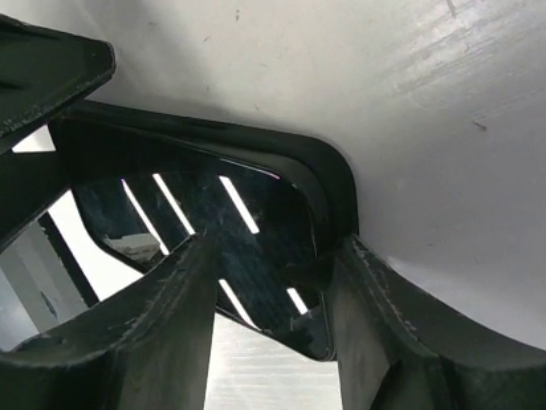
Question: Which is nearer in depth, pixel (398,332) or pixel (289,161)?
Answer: pixel (398,332)

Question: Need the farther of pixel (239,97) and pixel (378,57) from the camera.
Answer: pixel (239,97)

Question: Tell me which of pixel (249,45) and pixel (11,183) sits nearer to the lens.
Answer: pixel (249,45)

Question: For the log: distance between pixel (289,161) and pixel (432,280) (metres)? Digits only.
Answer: 0.048

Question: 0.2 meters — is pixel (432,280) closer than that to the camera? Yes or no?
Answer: yes

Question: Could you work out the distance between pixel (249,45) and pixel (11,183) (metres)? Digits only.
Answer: 0.134

